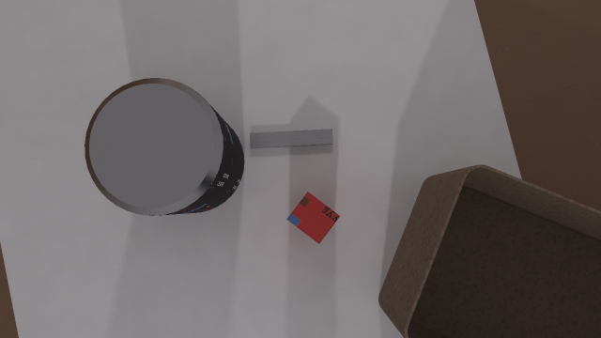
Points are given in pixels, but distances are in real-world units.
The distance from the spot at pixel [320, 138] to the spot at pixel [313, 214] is 75mm.
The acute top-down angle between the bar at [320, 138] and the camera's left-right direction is 3°.
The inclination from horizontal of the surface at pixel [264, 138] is 0°.
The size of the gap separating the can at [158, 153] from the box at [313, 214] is 43mm.
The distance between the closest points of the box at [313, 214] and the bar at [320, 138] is 35mm.
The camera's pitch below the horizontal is 86°.
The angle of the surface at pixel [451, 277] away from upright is 90°.
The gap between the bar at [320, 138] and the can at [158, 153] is 5mm.
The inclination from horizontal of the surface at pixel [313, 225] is 0°.
